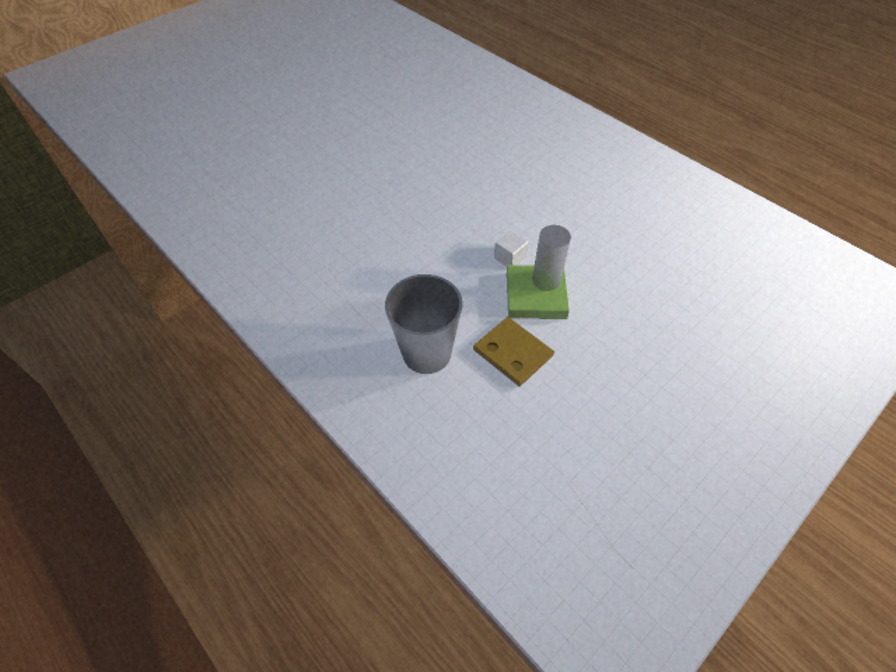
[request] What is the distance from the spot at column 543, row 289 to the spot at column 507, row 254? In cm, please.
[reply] ~6cm
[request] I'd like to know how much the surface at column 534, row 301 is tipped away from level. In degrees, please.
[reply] ~0°
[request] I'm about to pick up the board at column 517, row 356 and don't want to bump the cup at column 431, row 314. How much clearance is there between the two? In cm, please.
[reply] ~2cm
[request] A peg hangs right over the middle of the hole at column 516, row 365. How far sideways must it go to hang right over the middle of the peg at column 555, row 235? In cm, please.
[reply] ~12cm
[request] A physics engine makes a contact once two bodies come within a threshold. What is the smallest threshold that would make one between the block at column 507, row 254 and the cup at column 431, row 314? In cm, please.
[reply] ~12cm
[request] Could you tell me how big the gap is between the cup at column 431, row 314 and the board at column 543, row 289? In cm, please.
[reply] ~7cm
